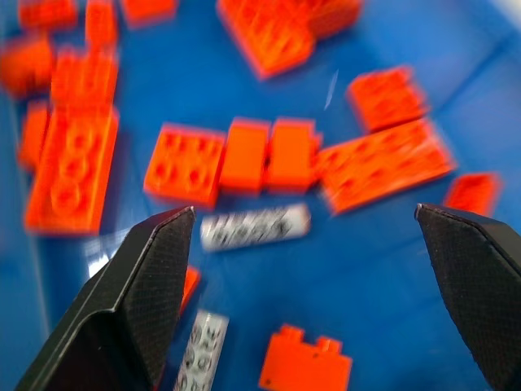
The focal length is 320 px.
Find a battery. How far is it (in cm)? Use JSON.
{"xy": [273, 224], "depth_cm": 14.7}
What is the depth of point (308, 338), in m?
0.14
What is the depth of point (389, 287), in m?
0.14
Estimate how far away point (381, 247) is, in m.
0.15
